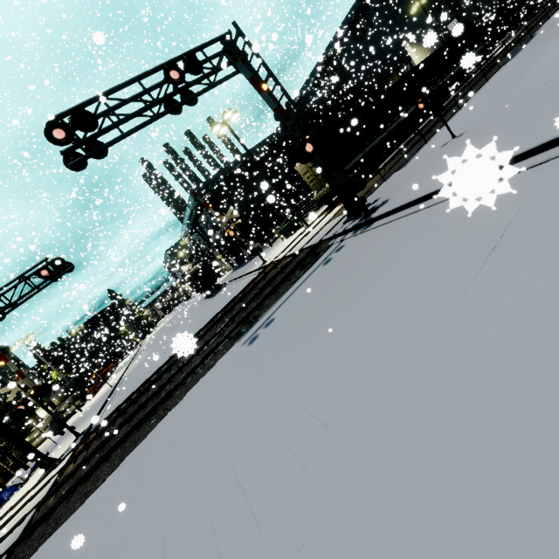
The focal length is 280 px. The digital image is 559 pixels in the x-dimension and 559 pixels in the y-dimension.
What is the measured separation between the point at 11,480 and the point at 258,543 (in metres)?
34.4

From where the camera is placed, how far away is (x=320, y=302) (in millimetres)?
7906

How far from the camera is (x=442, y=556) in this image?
6.79 feet

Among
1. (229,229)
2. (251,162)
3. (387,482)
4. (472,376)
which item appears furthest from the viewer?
(251,162)

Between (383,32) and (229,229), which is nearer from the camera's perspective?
(229,229)

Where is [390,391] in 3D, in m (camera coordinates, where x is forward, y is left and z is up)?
(3.63, -1.45, -1.46)

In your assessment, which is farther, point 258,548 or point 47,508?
point 47,508

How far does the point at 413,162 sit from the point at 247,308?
10549 millimetres

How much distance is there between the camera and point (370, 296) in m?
6.10

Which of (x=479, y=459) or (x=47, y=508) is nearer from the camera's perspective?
(x=479, y=459)

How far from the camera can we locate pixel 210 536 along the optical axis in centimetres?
378

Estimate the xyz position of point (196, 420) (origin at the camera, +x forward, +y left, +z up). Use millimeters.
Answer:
(7273, 2148, -3671)

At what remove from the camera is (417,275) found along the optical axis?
5477 millimetres

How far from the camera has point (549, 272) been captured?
11.2 ft

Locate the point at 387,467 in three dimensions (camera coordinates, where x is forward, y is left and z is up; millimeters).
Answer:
(2877, -1110, -1937)

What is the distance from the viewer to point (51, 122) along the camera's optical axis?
775 cm

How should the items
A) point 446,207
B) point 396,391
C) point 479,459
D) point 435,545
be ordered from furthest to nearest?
point 446,207 > point 396,391 > point 479,459 > point 435,545

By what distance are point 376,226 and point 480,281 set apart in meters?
6.14

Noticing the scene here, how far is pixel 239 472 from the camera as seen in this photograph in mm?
4418

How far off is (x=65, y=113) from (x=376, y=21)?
43.2 m

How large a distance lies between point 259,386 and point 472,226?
554 cm

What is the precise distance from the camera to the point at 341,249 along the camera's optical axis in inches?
427

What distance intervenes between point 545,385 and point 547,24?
33.6 metres
